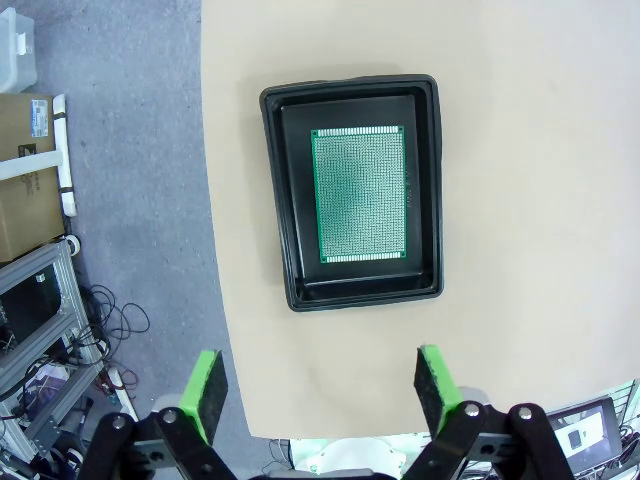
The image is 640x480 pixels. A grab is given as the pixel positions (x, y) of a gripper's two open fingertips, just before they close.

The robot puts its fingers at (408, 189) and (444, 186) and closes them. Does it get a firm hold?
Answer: Yes

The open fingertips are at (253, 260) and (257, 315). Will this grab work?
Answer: No

